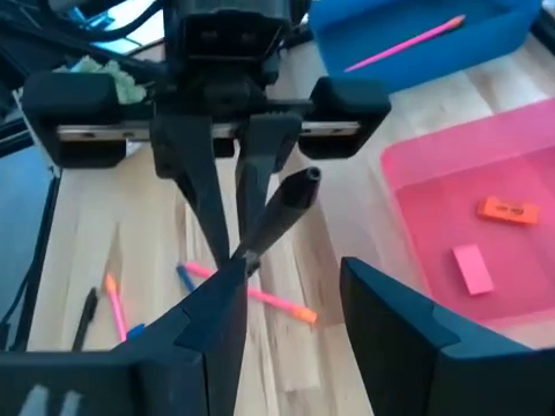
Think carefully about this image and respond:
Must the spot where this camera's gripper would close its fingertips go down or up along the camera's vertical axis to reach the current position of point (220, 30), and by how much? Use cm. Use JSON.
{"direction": "up", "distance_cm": 10.7}

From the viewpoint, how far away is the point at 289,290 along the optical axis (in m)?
0.407

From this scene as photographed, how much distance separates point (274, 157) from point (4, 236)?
7.341 ft

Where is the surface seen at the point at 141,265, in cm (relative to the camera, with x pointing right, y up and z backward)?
(-17.6, -7.4, -47.8)

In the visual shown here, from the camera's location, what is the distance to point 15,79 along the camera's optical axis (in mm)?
579

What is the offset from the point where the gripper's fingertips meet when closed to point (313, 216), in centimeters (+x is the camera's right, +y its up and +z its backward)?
(3.6, 0.8, -33.8)

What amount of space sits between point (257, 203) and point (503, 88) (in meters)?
0.430

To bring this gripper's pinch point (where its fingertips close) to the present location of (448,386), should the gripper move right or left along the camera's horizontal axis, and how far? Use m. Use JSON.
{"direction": "right", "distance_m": 0.019}

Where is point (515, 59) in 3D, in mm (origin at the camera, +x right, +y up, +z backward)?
(302, 190, -485)

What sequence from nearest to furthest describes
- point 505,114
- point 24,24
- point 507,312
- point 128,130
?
point 128,130, point 507,312, point 505,114, point 24,24

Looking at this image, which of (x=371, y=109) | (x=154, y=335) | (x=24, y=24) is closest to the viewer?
(x=154, y=335)

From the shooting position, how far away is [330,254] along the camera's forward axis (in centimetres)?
41.7

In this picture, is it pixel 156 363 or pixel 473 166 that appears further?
pixel 473 166

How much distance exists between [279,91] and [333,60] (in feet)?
0.310

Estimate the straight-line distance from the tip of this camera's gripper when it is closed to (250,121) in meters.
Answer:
0.111

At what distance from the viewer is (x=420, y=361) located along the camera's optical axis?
6.4 cm

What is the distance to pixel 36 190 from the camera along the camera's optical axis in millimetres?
2021

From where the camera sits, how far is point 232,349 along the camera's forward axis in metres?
0.080

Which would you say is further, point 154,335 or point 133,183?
point 133,183

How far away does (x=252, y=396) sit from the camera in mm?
362

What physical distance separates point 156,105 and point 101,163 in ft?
0.165

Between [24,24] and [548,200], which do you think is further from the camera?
[24,24]

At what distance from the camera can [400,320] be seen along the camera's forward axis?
0.231 feet

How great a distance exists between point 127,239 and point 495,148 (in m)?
0.462

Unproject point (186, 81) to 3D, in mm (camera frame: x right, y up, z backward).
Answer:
(-49, 68, -199)

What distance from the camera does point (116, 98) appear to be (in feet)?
0.574

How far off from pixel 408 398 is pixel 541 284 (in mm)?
353
